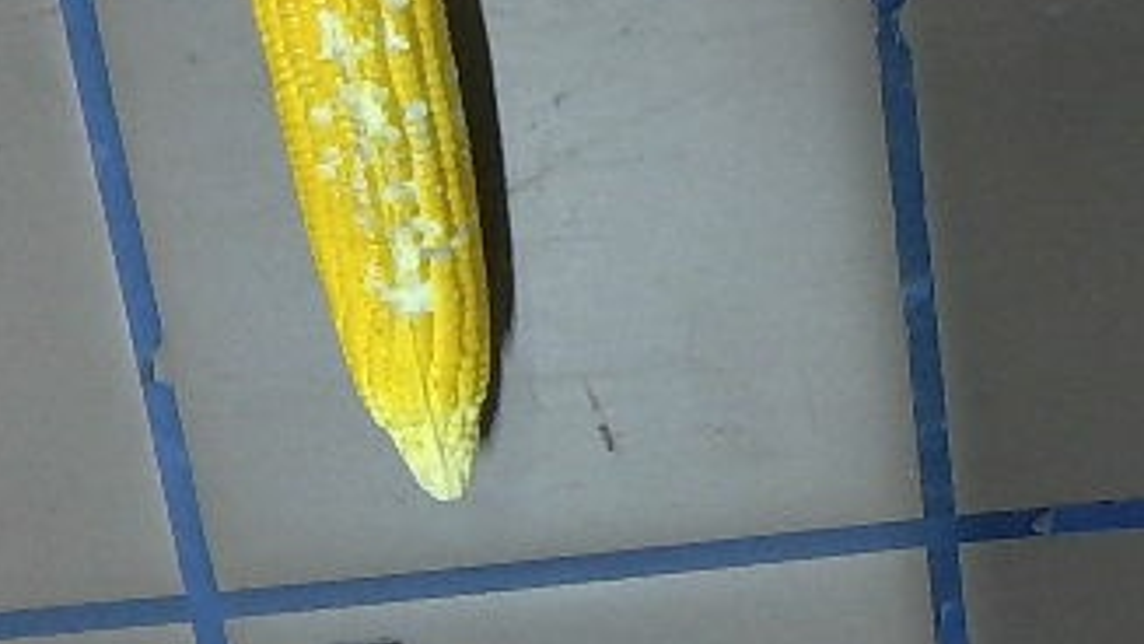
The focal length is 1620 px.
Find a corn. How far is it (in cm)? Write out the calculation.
Location: (348, 1)
Endpoints: (303, 211), (475, 178)
Size in pixels = √((475 - 303)² + (211 - 178)²) = 175 px
Actual size ≈ 4.7 cm
Depth = focal length × actual size / size in pixels = 1620 × 4.7 / 175 = 43.5 cm
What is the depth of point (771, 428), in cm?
51.0
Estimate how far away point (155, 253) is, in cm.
49.8
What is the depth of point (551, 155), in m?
0.490
